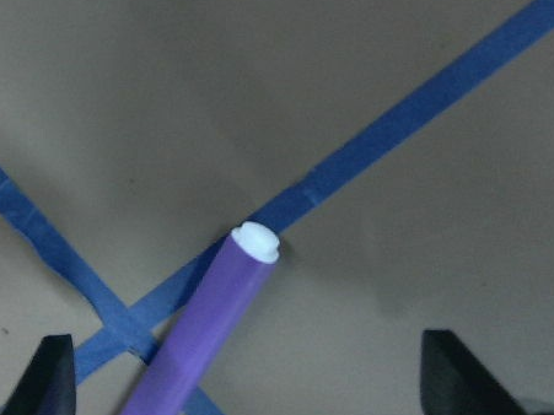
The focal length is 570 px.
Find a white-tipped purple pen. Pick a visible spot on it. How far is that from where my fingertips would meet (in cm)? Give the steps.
Where the fingertips would meet: pixel (244, 345), depth: about 16.0 cm
White-tipped purple pen: pixel (243, 262), depth: about 16.0 cm
Ahead = object depth - fingertip depth = 16.0 - 16.0 = 0.0 cm
Right of the fingertips: about 0.0 cm
Down from the fingertips: about -2.3 cm
Straight-line distance = sqrt(ahead^2 + right^2 + down^2) = sqrt(0.0^2 + 0.0^2 + (-2.3)^2) = 2.3 cm
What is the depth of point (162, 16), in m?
0.16
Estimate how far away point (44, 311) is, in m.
0.18
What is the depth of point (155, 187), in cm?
17.0
